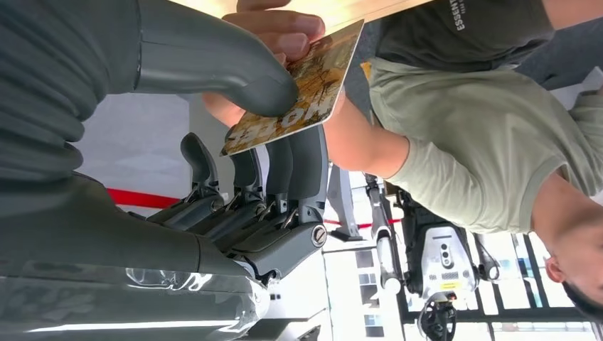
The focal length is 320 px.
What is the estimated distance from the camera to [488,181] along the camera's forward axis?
0.52 meters

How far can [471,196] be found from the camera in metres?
0.51

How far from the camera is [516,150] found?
0.52 meters

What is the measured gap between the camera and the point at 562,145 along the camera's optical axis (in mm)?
526

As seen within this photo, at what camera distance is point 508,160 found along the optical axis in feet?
1.70

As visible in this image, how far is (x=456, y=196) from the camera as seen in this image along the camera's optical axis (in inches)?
19.82

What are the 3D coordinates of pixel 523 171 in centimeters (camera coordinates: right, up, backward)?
(36.3, -0.3, -51.8)

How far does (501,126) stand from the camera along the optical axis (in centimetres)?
52.8

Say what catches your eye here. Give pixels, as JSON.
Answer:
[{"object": "brown printed card", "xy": [298, 89]}]

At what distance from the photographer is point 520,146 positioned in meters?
0.52
